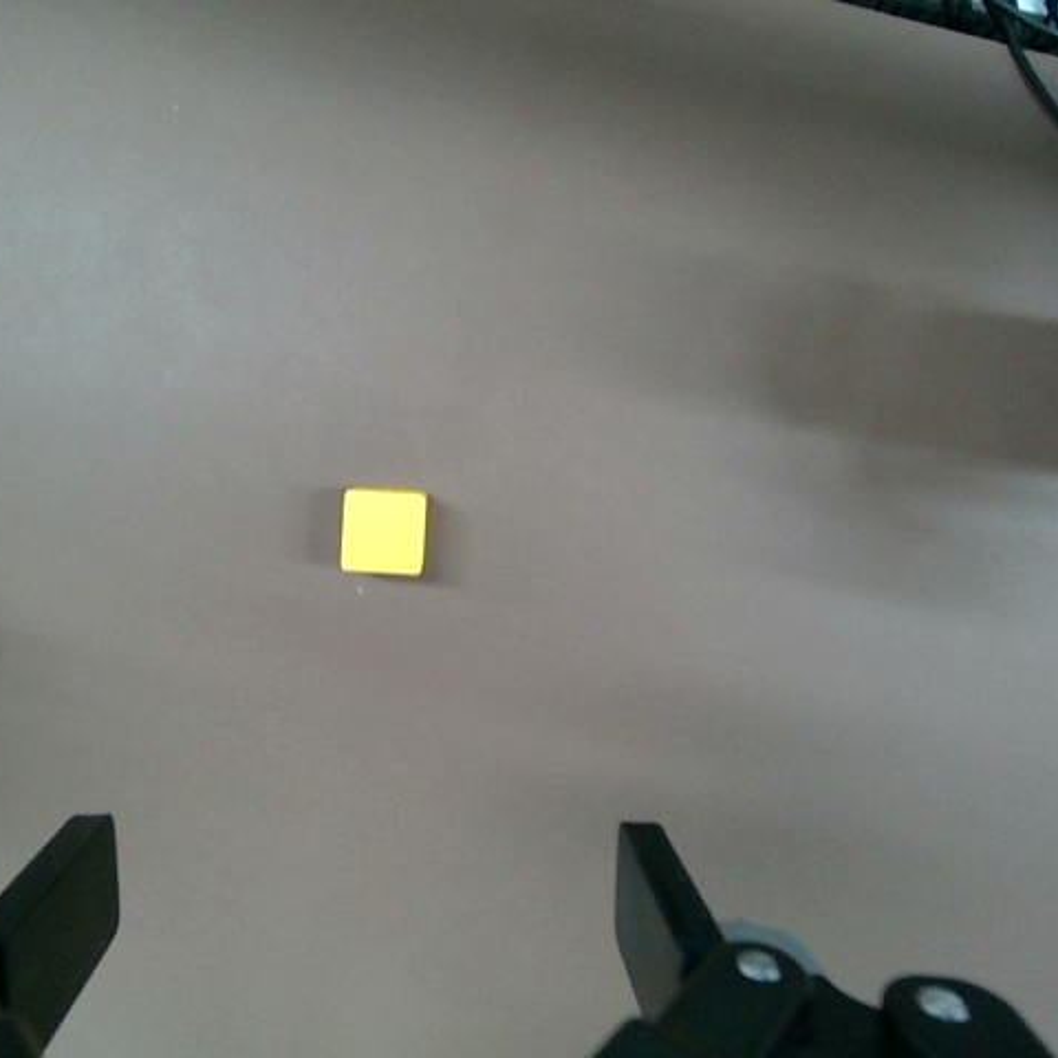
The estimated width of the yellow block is 5.0cm.
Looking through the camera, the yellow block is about 51.9cm away.
